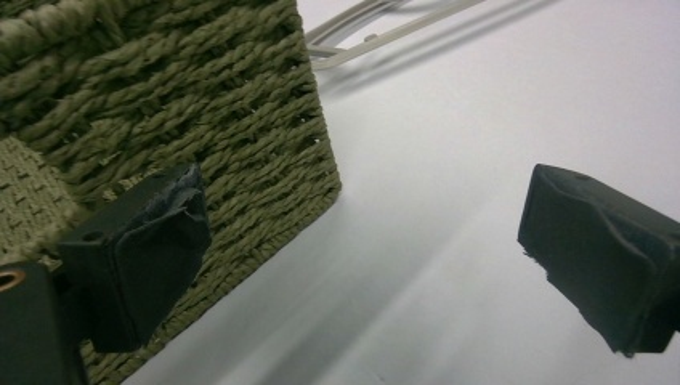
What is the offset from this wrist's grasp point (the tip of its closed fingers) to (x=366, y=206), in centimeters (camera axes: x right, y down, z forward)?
(0.4, 0.5, 6.9)

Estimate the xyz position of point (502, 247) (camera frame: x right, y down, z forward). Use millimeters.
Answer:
(71, 24, 152)

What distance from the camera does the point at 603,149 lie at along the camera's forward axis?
17.9cm

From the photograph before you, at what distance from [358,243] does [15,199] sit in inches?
8.97

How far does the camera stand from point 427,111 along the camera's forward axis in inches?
8.77

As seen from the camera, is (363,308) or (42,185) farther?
(42,185)

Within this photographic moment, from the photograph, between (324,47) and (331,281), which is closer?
(331,281)

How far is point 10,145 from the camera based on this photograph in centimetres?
26.7

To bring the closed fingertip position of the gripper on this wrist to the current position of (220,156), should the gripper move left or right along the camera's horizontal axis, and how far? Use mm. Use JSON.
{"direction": "left", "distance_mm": 54}

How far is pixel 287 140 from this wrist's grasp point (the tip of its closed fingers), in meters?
0.053

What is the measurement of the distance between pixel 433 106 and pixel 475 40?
0.299 ft

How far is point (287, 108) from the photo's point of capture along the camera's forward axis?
0.451 ft

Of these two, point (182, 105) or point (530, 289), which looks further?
point (530, 289)

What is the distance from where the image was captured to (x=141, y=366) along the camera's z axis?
0.143 meters

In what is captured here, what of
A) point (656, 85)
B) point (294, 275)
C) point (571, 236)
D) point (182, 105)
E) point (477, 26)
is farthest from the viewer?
point (477, 26)

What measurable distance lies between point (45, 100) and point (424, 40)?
10.45 inches

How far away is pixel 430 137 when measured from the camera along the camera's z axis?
206 millimetres

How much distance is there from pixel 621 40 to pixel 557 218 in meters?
0.244

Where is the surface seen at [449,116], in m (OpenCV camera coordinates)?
(0.068, -0.048, 0.216)

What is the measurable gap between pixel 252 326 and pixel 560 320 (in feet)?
0.398

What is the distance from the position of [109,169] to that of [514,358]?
14.7 centimetres

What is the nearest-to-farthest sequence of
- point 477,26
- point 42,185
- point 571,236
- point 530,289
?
point 571,236 → point 530,289 → point 42,185 → point 477,26

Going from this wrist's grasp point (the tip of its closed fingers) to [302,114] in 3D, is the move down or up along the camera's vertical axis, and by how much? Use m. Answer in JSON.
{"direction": "up", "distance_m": 0.035}

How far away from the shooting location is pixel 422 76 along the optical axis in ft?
0.820

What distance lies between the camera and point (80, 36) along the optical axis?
0.082 metres

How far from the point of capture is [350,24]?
32.6 centimetres

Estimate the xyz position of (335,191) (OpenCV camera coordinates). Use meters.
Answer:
(-0.002, -0.001, 0.181)
